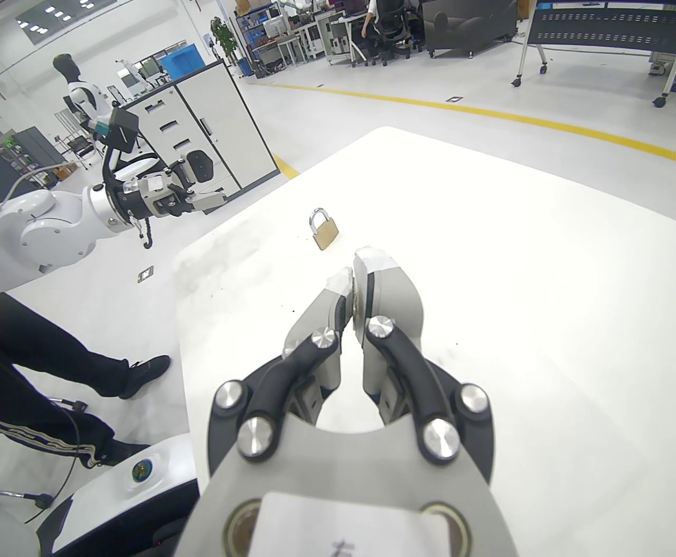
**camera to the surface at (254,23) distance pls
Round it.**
4.25 meters.

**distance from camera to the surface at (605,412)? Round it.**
0.18 meters.

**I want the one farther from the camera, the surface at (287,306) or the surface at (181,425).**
The surface at (181,425).

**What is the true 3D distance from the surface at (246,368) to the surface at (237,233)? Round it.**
0.30 meters.

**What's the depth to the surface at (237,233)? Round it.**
0.51 meters.

